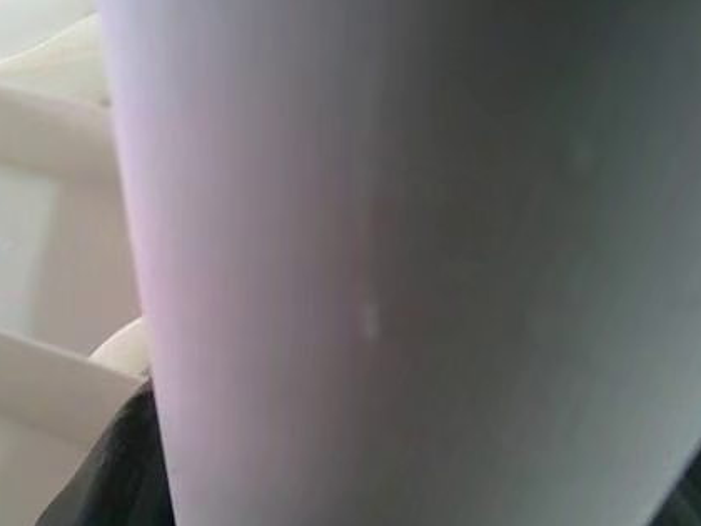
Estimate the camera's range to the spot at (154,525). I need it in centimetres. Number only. 5.8
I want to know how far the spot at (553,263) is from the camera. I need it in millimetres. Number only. 48
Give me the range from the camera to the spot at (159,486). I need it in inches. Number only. 2.4
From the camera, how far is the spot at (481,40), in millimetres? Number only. 42
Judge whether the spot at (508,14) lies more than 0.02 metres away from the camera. yes
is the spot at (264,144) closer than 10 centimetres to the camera yes
